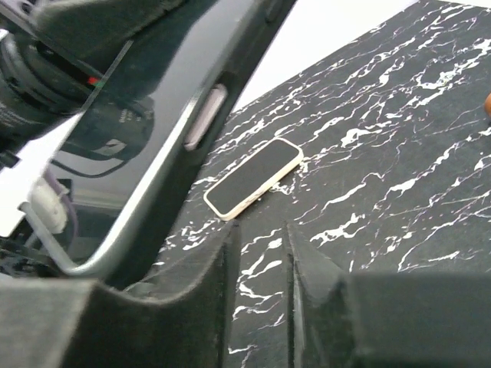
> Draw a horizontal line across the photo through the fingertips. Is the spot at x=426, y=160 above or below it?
above
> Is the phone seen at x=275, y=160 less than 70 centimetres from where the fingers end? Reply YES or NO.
YES
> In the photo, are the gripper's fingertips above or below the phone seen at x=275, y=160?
below
